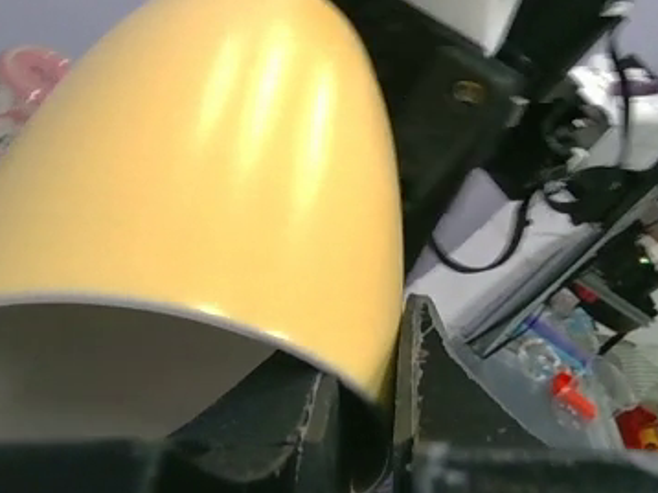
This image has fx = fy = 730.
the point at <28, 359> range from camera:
5.6 inches.
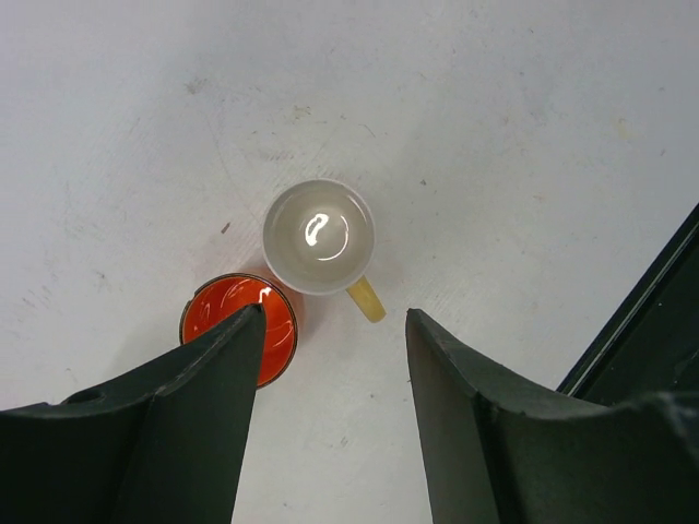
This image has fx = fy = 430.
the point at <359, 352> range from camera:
15.9 inches.
